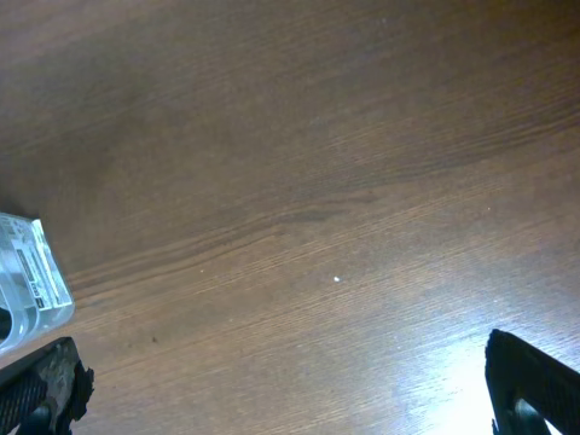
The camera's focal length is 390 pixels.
- Please identify which of the container at [28, 290] and the surface at [162, 155] is nearest the camera. Reply in plain English.
- It looks like the container at [28, 290] is nearer.
- From where this photo was taken, how far away is the surface at [33, 158]? In centimeters, please. Reply in plain English.
- It's 39.8cm away.
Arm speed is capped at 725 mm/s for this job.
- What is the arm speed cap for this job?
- 725 mm/s
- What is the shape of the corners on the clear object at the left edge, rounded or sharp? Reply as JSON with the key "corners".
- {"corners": "rounded"}
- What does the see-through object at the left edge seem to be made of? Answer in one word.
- plastic
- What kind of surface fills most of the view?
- a dark brown wood-grain surface
- Does the surface at [216, 260] lie beyond 50cm of the camera? (yes/no)
- No.
- Determine the distance from the container at [28, 290] to the surface at [33, 158]. In centimeters, please. Reply in plain English.
- Roughly 15.8cm in a straight line.
